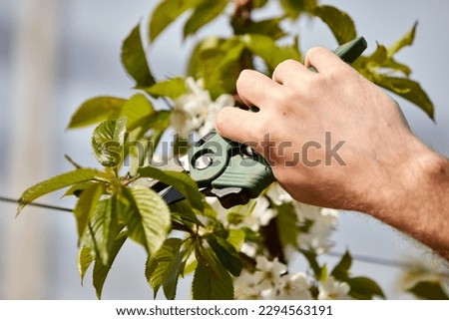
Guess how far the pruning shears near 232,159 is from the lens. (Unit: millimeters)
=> about 954 mm
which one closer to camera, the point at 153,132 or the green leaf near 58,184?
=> the green leaf near 58,184
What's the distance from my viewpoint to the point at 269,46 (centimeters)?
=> about 118.6 cm
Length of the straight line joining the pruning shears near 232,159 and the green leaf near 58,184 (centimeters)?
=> about 15.5 cm
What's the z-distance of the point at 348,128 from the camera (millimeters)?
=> about 885 mm
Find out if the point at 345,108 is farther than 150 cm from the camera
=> no
